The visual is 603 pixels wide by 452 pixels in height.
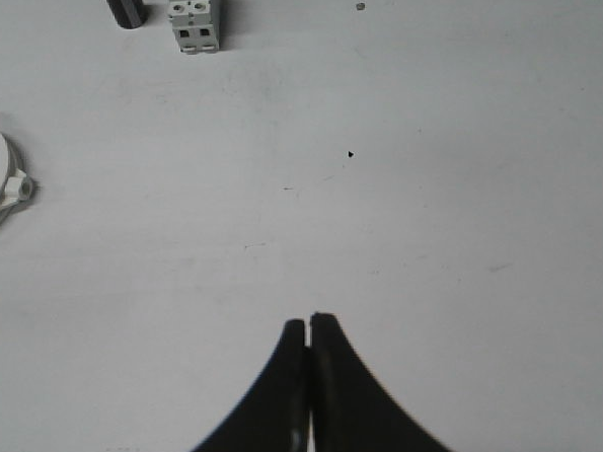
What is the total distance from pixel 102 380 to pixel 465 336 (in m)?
0.234

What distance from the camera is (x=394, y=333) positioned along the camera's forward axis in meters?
0.327

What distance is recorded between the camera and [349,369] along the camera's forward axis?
0.088 m

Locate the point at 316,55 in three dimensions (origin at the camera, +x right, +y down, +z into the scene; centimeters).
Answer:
(1.4, -15.1, 44.2)

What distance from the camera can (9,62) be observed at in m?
0.456

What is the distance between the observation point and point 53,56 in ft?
1.499

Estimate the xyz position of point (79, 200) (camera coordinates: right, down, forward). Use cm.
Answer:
(-17.0, -2.0, 38.7)

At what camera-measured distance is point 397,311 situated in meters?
0.334

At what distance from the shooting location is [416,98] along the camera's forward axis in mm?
414

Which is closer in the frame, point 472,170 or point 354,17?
point 472,170

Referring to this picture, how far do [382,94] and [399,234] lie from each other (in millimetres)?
131

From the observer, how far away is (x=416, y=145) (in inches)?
15.48

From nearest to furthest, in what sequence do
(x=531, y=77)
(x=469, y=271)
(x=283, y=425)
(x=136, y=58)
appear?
(x=283, y=425) < (x=469, y=271) < (x=531, y=77) < (x=136, y=58)

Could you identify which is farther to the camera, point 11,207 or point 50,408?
point 11,207

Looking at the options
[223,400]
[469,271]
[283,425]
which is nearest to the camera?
[283,425]

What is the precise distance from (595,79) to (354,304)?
28.3 centimetres

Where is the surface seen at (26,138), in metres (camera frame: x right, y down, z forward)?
(-0.226, -0.072, 0.417)

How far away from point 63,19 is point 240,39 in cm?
17.4

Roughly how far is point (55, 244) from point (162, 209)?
3.16 inches

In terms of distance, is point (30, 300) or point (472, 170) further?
point (472, 170)

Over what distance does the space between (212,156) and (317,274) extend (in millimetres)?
132

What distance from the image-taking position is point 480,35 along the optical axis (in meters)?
0.443

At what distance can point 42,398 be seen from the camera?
0.321 metres
